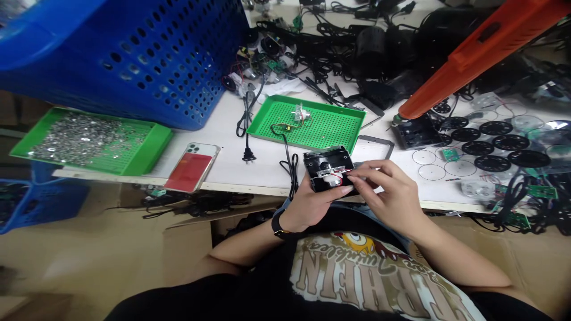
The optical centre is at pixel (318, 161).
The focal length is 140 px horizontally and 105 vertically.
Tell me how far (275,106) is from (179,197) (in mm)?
650

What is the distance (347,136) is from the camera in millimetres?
347

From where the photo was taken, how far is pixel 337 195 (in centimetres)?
20.8

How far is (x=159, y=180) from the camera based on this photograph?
32.9 cm

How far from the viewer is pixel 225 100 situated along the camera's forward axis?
0.387m

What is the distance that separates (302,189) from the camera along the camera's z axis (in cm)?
22.6

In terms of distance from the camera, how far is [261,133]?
35.2 centimetres

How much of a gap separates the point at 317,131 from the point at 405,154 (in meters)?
0.225

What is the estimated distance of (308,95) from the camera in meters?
0.393

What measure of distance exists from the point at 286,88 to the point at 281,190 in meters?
0.340

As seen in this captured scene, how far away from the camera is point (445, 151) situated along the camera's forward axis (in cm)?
33.2

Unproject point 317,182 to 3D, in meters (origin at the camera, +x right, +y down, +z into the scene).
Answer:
(-0.002, 0.042, 0.221)

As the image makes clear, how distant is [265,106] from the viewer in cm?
35.5

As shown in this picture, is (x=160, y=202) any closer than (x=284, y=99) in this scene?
No

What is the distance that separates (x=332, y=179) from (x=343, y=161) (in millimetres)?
44

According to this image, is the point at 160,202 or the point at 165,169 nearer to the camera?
the point at 165,169

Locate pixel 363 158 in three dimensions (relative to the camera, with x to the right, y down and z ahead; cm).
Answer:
(10.7, -1.2, 34.5)

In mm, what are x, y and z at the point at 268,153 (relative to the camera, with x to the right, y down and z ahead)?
(-121, -28, 345)

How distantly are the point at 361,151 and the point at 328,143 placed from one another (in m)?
0.082

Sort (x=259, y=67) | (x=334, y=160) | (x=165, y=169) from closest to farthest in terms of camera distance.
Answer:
(x=334, y=160), (x=165, y=169), (x=259, y=67)

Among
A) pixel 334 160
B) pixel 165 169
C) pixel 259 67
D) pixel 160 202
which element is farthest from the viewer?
pixel 160 202

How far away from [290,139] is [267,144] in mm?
61
